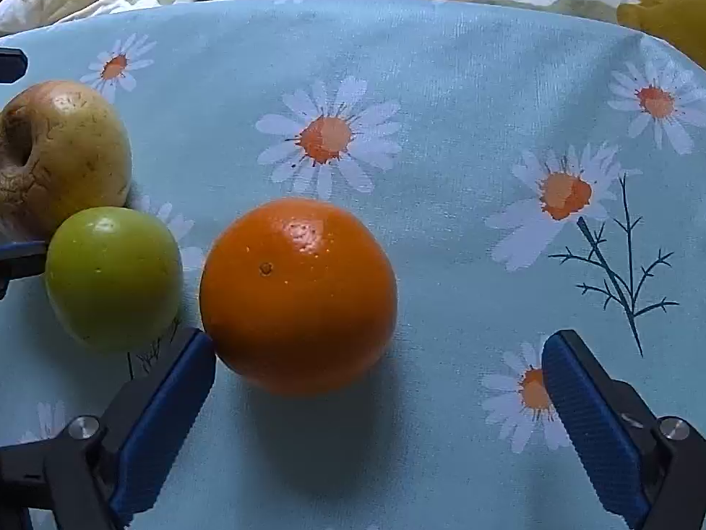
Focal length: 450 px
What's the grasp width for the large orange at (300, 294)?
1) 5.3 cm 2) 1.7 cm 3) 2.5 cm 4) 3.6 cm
1
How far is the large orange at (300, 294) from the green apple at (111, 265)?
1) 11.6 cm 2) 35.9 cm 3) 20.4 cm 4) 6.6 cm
4
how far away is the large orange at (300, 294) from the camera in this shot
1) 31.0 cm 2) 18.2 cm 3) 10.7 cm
3
